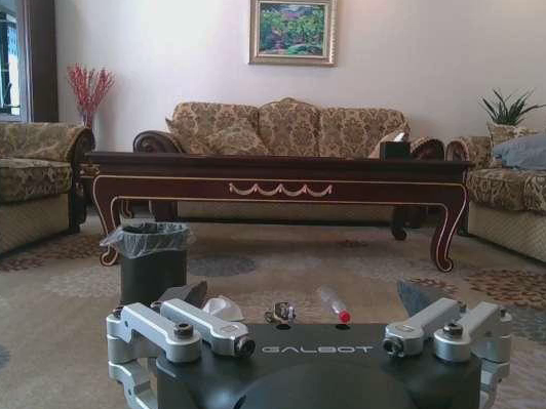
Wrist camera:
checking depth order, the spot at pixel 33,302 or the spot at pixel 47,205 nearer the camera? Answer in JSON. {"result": "spot at pixel 33,302"}
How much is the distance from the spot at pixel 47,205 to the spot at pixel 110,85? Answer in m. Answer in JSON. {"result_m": 1.96}
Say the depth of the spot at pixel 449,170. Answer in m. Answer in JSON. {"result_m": 1.74}
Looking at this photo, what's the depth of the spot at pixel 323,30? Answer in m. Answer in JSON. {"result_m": 3.66}
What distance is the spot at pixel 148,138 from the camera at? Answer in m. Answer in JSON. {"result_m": 2.88}
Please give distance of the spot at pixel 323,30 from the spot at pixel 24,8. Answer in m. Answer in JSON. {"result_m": 2.53}
